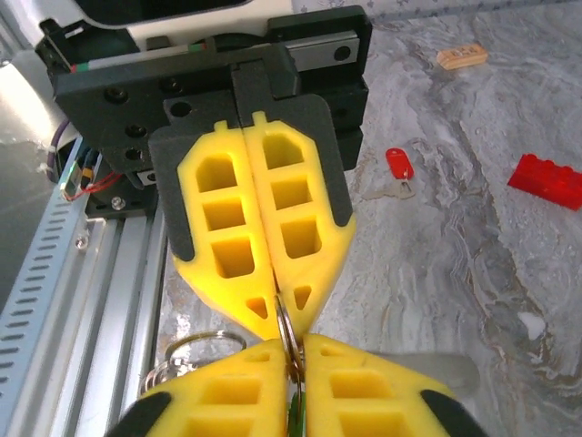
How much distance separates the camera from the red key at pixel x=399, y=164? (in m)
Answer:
Roughly 0.380 meters
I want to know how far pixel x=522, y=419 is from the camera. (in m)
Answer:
Roughly 0.233 meters
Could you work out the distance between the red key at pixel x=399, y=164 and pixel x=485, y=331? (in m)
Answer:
Roughly 0.185 meters
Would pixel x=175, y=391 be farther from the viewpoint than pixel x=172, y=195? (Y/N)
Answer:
N
